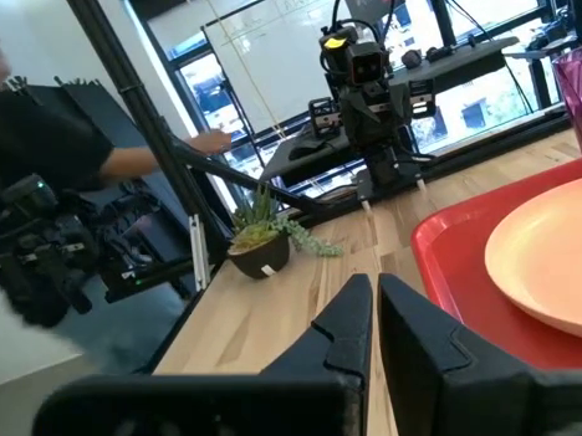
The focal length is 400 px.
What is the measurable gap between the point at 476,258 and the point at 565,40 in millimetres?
2314

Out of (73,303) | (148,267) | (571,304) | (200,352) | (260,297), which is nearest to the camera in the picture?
(571,304)

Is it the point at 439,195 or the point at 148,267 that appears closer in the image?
the point at 439,195

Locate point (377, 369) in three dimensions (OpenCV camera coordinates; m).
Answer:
(0.079, 0.137, 0.356)

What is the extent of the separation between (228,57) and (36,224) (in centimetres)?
289.2

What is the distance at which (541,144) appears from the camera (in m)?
0.65

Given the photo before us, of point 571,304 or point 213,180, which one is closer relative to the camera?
point 571,304

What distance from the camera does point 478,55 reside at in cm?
106.0

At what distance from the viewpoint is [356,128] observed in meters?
0.56

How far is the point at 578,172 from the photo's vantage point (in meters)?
0.48

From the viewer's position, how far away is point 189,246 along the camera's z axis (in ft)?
3.20

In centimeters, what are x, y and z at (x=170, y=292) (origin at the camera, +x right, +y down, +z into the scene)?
(-24.7, 15.6, 87.3)

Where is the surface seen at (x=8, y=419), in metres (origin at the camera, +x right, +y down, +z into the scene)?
(-1.708, 1.227, 2.645)

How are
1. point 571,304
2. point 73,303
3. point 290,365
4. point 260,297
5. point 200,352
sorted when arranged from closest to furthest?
1. point 290,365
2. point 571,304
3. point 200,352
4. point 260,297
5. point 73,303

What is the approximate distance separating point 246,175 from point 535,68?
240.2 cm

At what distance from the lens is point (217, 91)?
3.50 m

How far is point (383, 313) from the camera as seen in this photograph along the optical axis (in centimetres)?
9.1

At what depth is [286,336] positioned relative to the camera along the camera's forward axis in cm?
47.4

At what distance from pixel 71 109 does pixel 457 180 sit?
2967mm

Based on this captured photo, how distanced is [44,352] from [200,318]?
120.74 inches

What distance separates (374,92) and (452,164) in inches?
9.66

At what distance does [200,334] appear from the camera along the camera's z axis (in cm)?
57.8

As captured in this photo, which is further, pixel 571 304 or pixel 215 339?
pixel 215 339
